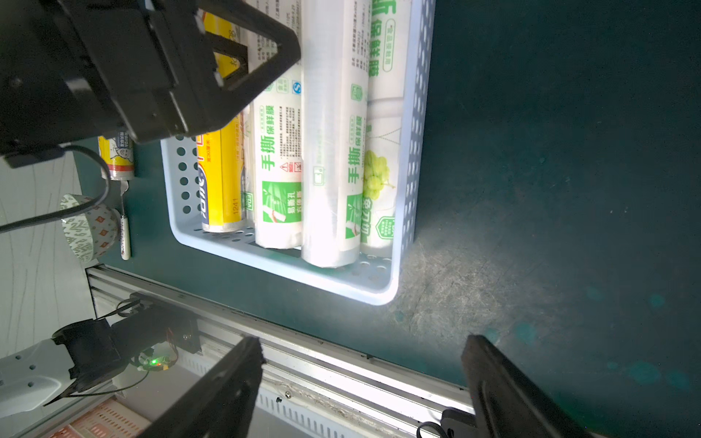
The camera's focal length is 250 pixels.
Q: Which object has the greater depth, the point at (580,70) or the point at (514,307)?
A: The point at (514,307)
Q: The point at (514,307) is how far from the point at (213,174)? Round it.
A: About 29 centimetres
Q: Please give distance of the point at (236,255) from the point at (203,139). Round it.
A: About 10 centimetres
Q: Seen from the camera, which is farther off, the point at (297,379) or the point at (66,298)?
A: The point at (66,298)
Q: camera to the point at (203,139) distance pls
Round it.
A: About 22 centimetres
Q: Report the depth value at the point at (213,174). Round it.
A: About 23 centimetres
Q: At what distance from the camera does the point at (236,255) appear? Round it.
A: About 23 centimetres
